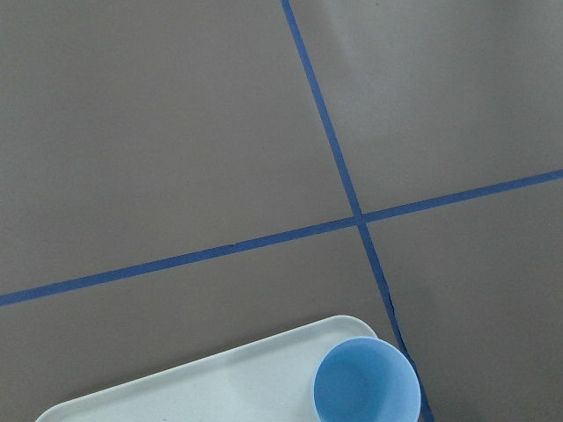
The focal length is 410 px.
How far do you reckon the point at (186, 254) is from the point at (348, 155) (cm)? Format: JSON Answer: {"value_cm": 20.4}
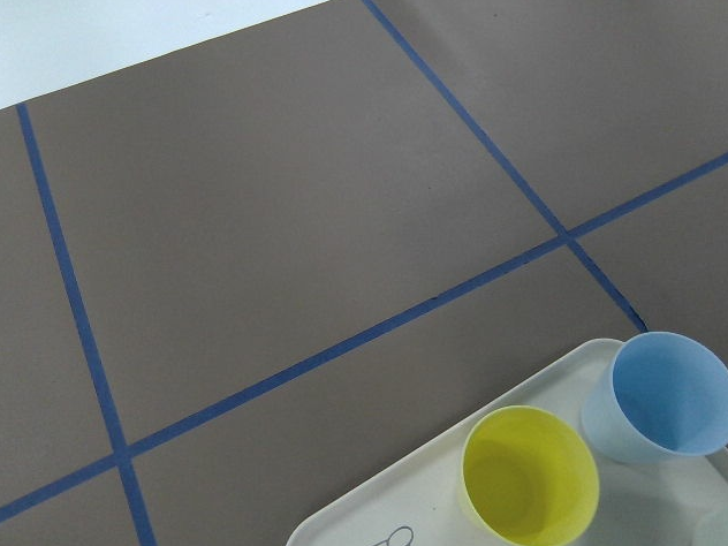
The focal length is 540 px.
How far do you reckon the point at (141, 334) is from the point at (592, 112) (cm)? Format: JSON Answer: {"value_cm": 48.1}
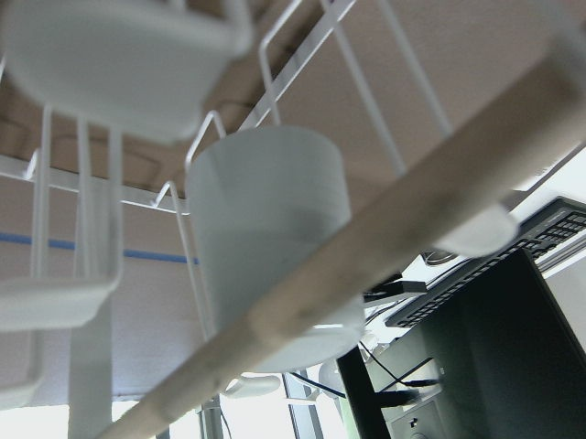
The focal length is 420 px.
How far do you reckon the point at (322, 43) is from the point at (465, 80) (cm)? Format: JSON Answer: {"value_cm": 11.2}
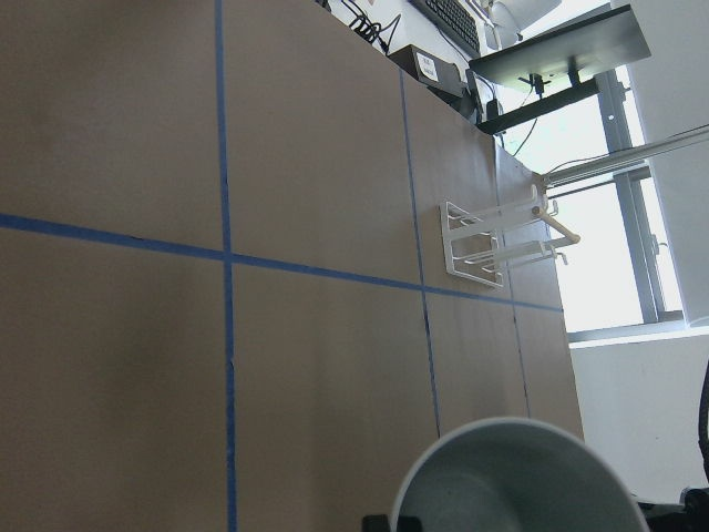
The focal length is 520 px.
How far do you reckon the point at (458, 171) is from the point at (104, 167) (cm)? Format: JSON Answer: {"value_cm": 74.2}
